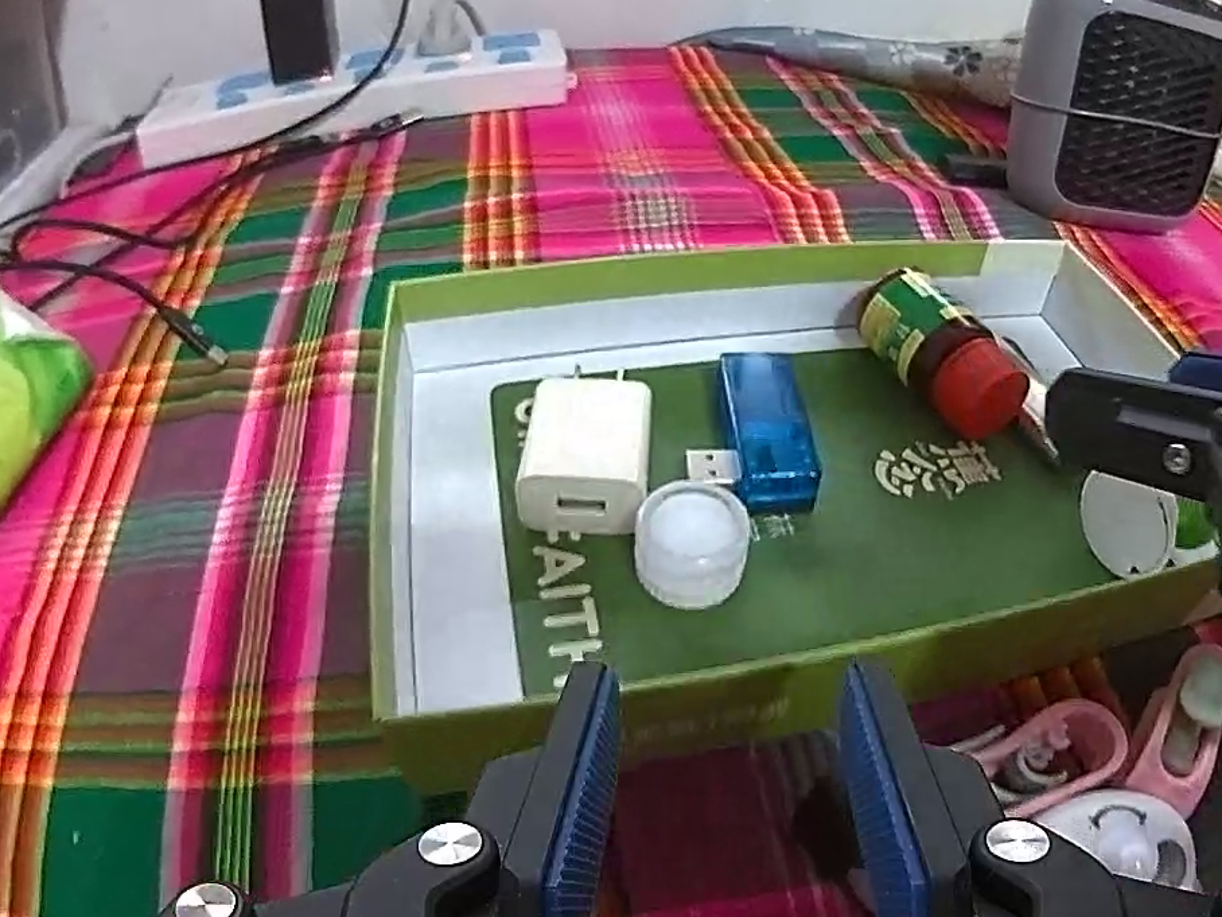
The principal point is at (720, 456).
Prompt: What are the camera-frame x, y, z coordinates of the power strip, in inches? The axes are x right, y up, z backward.
Response: (-11.6, 7.6, -14.2)

